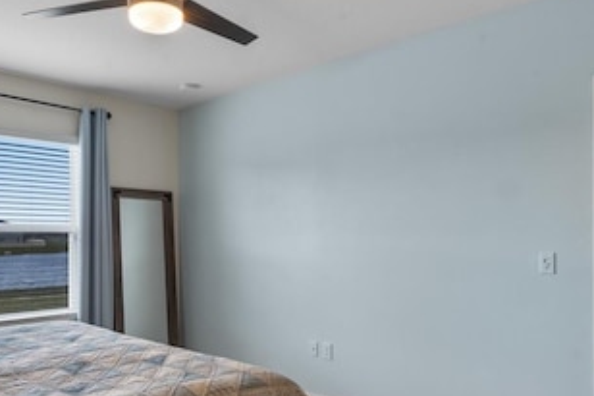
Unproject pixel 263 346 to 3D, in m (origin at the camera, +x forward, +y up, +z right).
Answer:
(4.29, -1.23, -0.29)

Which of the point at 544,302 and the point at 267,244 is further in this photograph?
the point at 267,244

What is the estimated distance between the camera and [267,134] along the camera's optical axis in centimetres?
435

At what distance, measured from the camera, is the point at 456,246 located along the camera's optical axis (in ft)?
10.8

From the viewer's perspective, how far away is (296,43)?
3555 mm

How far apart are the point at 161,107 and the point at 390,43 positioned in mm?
2318

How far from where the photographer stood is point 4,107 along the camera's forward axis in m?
3.86

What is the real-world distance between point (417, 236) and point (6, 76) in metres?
3.21

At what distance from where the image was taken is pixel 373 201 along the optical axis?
12.0 ft

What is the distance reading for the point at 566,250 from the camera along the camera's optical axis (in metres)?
2.88

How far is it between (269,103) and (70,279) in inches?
86.2

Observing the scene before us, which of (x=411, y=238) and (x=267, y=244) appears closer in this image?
(x=411, y=238)

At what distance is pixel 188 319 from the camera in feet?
16.0

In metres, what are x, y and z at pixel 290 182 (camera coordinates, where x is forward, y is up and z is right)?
(4.17, 0.11, -0.07)

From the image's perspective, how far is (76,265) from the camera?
166 inches

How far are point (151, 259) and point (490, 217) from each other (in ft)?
9.76

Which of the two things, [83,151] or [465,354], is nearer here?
[465,354]

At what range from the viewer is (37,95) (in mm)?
4051

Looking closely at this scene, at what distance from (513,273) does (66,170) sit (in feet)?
11.3

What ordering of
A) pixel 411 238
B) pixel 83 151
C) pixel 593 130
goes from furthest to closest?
pixel 83 151 > pixel 411 238 > pixel 593 130

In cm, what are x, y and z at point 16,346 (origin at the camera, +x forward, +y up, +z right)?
(223, -67, -126)

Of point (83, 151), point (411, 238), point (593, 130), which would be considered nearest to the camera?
point (593, 130)

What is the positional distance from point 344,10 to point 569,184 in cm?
152
